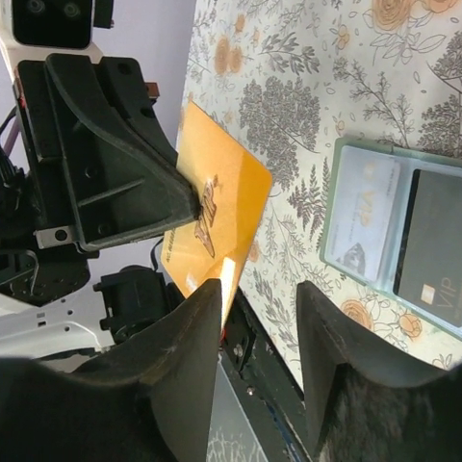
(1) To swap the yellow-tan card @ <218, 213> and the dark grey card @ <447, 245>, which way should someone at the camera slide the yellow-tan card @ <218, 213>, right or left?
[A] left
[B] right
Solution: B
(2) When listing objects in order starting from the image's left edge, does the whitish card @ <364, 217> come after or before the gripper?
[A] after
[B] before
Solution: A
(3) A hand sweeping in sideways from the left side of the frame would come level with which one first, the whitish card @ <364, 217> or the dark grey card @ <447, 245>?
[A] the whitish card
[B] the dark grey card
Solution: A
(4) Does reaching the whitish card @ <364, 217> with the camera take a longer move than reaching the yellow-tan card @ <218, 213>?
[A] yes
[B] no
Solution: A
